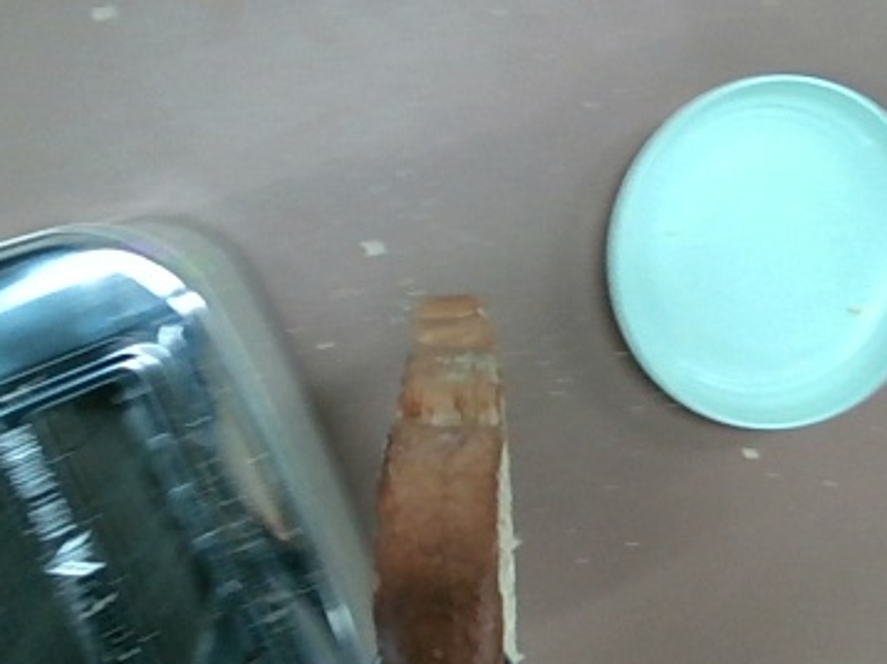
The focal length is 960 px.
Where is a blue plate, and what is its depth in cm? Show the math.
Pixel: (776, 231)
Edges: (776, 78), (776, 427)
Apparent span = 427 - 78 = 349 px
True span ≈ 19.8 cm
Distance = focal length × true span / apparent span = 960 × 19.8 / 349 = 54.5 cm
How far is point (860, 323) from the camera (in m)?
0.570
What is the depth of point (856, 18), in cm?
55.8
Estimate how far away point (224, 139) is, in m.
0.499
